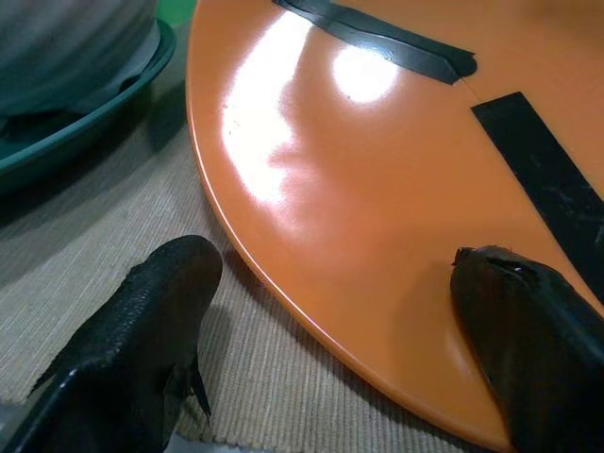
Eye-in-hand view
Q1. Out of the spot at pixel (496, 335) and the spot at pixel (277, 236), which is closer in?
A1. the spot at pixel (496, 335)

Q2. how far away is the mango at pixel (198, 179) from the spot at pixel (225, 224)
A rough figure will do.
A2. The camera can't see the mango from here.

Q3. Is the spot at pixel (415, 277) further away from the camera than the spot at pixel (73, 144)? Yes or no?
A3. no

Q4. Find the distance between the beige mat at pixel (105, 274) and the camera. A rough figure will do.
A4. 12 centimetres

